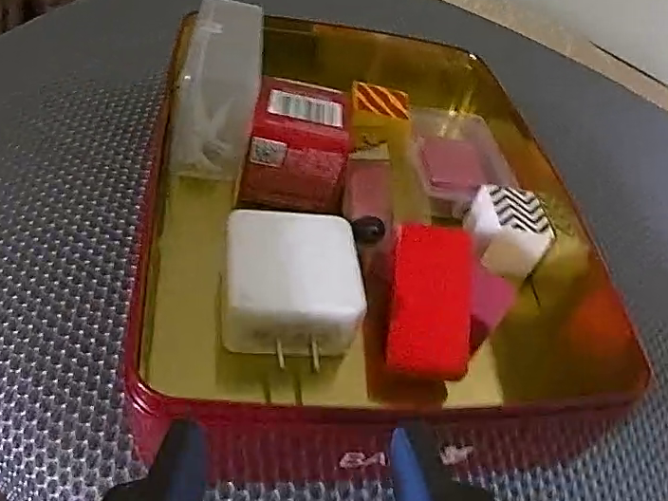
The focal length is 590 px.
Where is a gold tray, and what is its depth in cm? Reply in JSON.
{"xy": [567, 344], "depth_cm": 22.8}
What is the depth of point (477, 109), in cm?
31.7
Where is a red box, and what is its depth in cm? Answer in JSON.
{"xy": [298, 139], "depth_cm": 24.2}
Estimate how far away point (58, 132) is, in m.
0.292
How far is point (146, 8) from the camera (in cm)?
40.2
